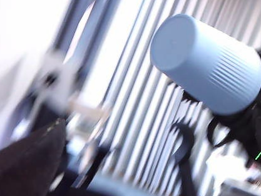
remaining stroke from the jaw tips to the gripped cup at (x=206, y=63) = 10.9 in.
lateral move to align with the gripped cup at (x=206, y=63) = Right: 2.6 in.
